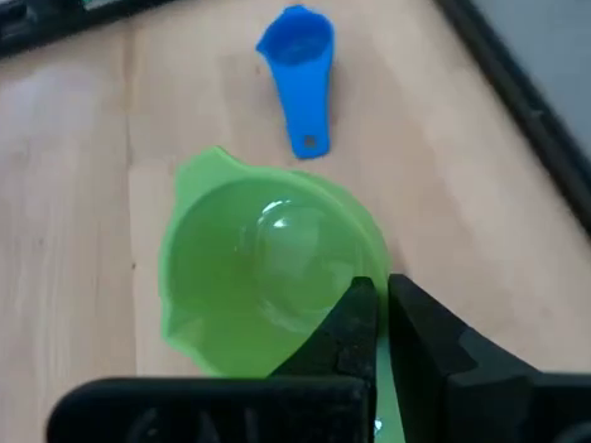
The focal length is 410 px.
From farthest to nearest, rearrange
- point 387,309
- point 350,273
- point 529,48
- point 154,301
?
1. point 529,48
2. point 154,301
3. point 350,273
4. point 387,309

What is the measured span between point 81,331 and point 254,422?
0.989ft

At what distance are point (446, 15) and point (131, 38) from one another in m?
0.313

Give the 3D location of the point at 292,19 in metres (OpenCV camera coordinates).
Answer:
(-0.002, -0.167, 0.337)

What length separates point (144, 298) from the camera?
294mm

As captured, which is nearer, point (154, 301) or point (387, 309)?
point (387, 309)

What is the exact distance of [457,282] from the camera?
0.244 meters

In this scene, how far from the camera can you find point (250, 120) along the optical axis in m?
0.346

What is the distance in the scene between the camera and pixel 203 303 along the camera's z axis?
0.129 meters

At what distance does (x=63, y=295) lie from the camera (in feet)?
1.022

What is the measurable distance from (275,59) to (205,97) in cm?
7.7

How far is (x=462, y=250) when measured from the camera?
9.91 inches

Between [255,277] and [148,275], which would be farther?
[148,275]

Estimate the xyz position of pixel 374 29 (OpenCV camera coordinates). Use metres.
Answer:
(0.071, -0.172, 0.358)

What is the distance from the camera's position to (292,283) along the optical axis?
5.37 inches

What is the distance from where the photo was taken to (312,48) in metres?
0.337

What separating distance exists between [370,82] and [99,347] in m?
0.282

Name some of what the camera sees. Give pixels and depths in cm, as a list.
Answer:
- green cup (263, 271): 13.9 cm
- dark blue cup (297, 71): 31.7 cm
